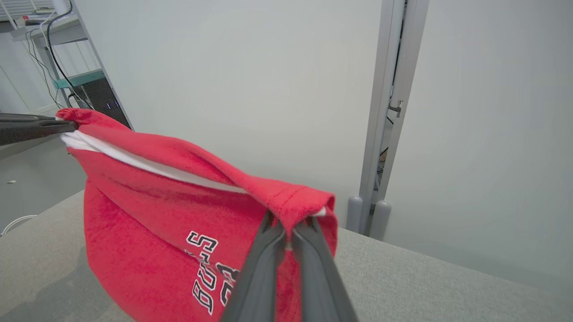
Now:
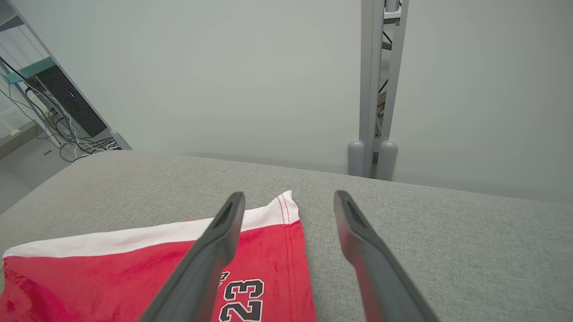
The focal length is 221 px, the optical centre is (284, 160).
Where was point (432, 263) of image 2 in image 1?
[397, 312]
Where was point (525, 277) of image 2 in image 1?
out of view
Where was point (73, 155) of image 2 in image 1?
hidden
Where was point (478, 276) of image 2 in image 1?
out of view
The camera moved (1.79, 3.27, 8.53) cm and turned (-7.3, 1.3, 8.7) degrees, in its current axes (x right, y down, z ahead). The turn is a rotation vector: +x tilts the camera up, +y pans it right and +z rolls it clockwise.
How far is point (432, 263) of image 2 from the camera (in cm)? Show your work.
Match in image 1: (397, 312)
Lens distortion: small
With the camera's turn undone = (397, 312) rotated by (7.3, -1.3, -8.7) degrees = (401, 256)
Disparity in x = 401 - 432 = -31 px
Pixels from centre = 401 - 284 = 117 px
Depth = (focal length · move right - pixels from centre · move ahead) / disparity = (221 · 1.79 - 117 · 8.53) / (-31) = (395.59 - 998.01) / (-31) = -602.42 / (-31) = 19.4 cm
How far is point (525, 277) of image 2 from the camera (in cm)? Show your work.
Match in image 1: out of view, so can't triangulate
Estimated depth ≈ 17.9 cm
